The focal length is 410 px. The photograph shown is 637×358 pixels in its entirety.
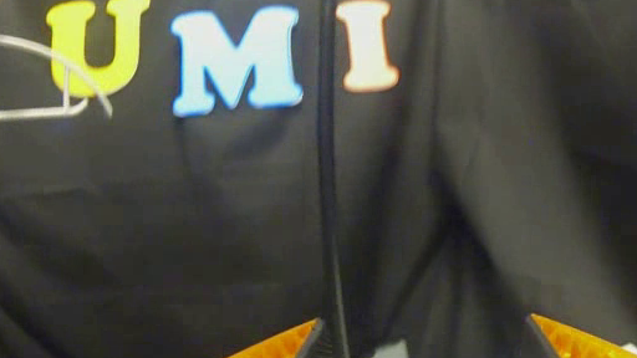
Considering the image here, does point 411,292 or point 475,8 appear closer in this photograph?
point 475,8

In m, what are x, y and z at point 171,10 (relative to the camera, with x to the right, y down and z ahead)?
(-0.441, -0.503, 0.970)

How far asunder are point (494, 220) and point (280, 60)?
0.751m

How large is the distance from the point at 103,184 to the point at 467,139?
1.036 meters

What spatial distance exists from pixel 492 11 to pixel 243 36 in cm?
70.7

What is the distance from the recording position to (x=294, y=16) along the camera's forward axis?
1.049 meters

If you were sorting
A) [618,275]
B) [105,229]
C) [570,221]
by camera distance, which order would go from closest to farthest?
[618,275] < [570,221] < [105,229]

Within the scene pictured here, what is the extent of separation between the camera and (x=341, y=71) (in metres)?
1.108

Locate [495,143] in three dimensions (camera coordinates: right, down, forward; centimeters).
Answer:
(45.5, -10.1, 95.1)

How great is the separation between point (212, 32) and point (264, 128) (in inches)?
13.29

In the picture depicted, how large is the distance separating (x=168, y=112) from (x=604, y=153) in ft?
3.450

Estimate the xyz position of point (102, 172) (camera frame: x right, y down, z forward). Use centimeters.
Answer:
(-61.4, -0.6, 100.3)

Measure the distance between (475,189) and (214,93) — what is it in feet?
2.499

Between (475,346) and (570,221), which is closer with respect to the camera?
(570,221)

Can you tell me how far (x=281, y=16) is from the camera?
1040mm

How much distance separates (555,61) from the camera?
2.391ft

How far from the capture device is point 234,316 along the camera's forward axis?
1.170 meters

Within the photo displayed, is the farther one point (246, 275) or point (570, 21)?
point (246, 275)

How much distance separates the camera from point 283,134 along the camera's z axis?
110.8 cm

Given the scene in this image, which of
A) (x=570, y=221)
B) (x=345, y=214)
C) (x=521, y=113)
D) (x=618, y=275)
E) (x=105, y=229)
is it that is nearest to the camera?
(x=618, y=275)

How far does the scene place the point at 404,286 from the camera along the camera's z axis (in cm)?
131.7

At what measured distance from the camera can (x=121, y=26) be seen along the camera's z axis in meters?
0.948

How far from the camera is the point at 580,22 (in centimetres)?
62.0
